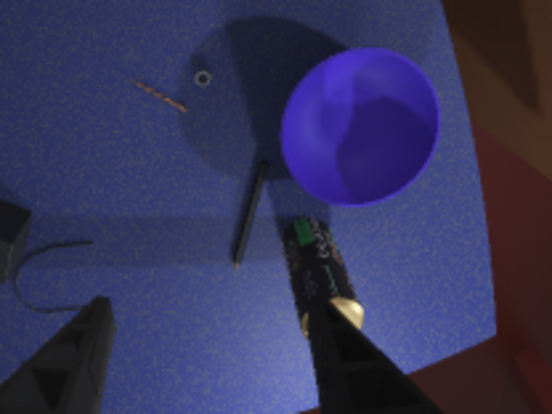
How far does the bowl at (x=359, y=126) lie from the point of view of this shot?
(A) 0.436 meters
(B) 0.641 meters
(A) 0.436 meters
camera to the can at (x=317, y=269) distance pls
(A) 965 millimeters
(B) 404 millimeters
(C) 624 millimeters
(B) 404 millimeters
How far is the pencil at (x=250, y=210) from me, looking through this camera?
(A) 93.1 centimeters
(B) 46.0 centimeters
(B) 46.0 centimeters
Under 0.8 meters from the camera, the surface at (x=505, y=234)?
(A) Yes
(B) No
(B) No
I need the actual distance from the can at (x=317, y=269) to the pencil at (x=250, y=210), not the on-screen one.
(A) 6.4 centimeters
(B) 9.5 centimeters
(B) 9.5 centimeters
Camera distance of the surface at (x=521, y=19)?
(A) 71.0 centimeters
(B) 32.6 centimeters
(A) 71.0 centimeters
